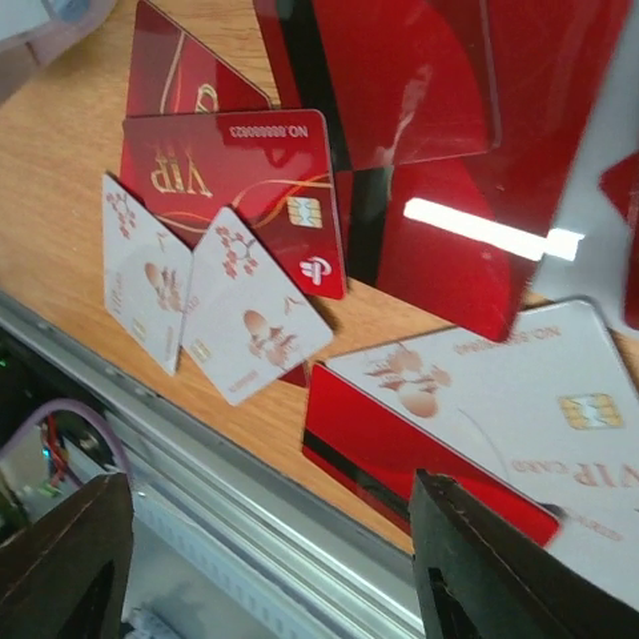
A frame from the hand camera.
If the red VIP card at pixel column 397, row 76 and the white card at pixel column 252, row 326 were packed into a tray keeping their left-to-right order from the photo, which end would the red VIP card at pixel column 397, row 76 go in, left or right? right
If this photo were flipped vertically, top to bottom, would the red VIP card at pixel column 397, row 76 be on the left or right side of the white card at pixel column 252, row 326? right
